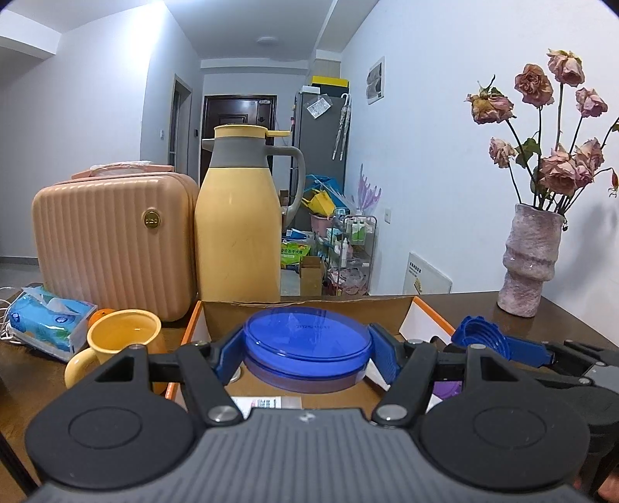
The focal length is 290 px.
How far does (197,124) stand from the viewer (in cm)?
391.1

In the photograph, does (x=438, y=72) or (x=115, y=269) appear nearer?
(x=115, y=269)

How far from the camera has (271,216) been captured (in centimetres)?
41.9

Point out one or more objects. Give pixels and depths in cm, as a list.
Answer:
- orange-rimmed cardboard box [427, 315]: 38.9 cm
- round translucent blue lid [305, 341]: 12.9 cm

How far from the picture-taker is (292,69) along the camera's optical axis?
3.812 m

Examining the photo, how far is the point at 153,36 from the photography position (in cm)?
179.0

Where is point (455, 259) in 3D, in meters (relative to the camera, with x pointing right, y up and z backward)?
(0.629, -0.006, -1.131)

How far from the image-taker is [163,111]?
252.9 cm

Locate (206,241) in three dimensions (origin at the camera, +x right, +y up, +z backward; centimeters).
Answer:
(-14.5, 2.5, -39.7)

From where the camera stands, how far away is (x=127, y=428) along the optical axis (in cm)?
4.6

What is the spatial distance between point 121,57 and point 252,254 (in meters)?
2.867

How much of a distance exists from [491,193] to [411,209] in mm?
646

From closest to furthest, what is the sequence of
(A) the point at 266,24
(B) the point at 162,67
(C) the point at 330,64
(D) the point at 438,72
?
(D) the point at 438,72, (B) the point at 162,67, (A) the point at 266,24, (C) the point at 330,64

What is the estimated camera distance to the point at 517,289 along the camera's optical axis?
1.665 feet

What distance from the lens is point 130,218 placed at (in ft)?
1.159

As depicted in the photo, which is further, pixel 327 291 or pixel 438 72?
pixel 327 291

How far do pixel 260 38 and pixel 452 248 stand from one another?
3538 mm

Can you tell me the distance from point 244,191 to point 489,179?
0.933 metres
